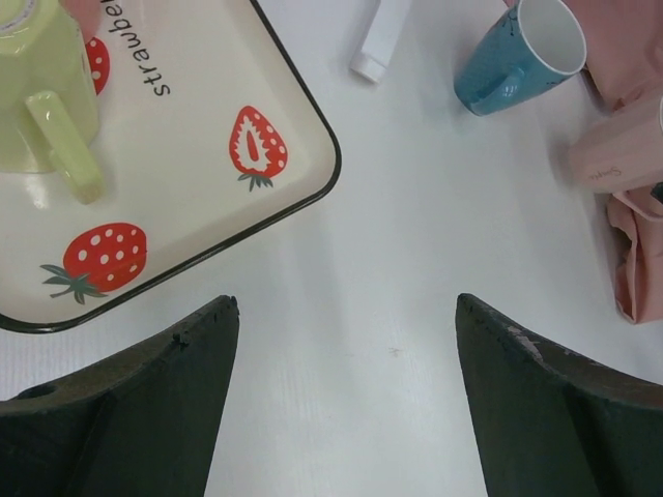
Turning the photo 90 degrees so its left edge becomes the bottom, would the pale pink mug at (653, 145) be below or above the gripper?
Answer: Above
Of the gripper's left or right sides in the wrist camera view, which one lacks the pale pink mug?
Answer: Left
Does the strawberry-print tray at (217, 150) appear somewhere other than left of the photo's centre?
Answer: No
